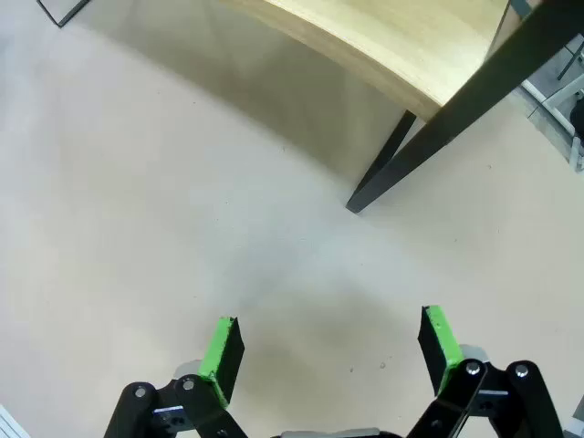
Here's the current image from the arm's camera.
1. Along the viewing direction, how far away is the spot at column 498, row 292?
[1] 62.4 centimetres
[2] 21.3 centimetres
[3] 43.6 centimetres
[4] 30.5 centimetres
[2] 21.3 centimetres
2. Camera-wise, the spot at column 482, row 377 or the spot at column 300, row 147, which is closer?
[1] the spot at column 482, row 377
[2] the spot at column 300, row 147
[1] the spot at column 482, row 377
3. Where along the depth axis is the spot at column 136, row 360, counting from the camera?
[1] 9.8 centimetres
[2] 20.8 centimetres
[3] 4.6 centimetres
[2] 20.8 centimetres
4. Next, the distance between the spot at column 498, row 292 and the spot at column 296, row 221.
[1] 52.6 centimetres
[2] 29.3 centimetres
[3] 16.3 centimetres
[3] 16.3 centimetres
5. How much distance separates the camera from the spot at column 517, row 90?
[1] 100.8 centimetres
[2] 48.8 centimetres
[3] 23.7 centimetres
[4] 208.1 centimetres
[3] 23.7 centimetres
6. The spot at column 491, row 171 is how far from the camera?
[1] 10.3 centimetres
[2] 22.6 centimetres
[2] 22.6 centimetres
